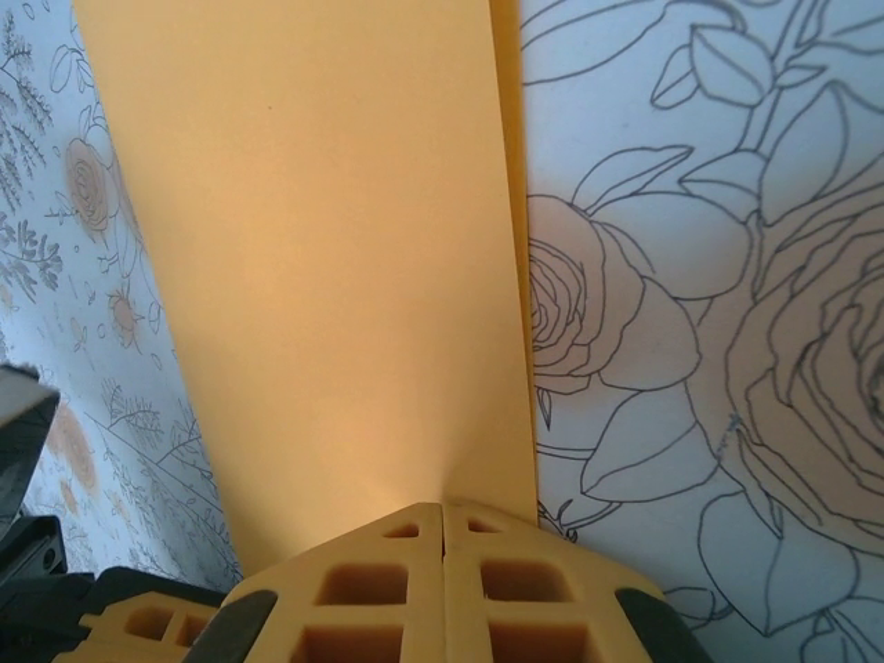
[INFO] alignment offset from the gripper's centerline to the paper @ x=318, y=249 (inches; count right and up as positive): (-0.9, 1.7)
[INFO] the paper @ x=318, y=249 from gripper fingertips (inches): 2.1
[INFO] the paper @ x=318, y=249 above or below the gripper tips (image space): above
